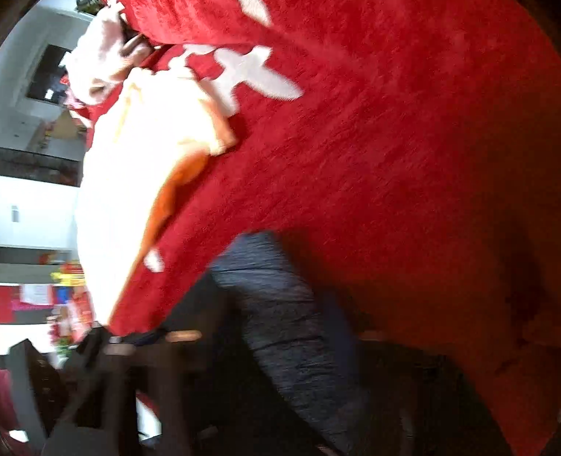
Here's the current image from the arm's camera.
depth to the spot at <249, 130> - 16 cm
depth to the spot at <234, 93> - 17 cm
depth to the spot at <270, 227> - 14 cm
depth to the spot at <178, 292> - 16 cm
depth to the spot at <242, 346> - 11 cm
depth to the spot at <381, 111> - 12 cm
